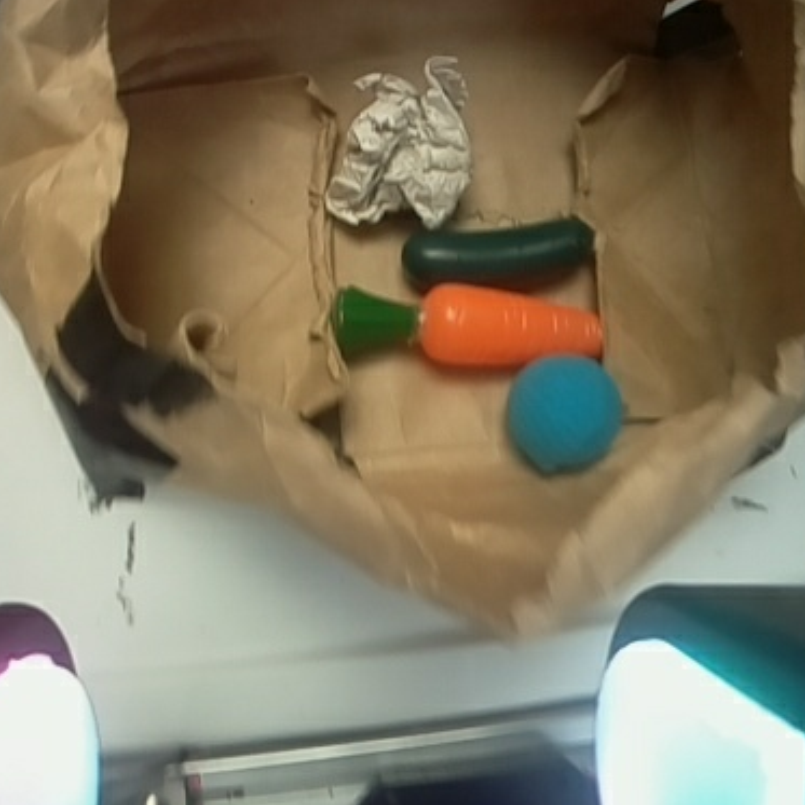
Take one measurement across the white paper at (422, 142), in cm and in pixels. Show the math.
Real span ≈ 4.2 cm
Endpoints: (346, 142), (467, 142)
Span in pixels = 467 − 346 = 121 px
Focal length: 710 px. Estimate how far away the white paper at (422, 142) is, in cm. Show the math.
Depth = focal length × real span / span in pixels = 710 × 4.2 / 121 = 24.6 cm
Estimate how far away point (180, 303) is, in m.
0.27
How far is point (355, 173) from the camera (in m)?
0.25
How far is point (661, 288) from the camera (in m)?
0.27
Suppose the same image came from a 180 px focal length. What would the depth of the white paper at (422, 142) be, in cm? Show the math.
Depth = focal length × real span / span in pixels = 180 × 4.2 / 121 = 6.2 cm
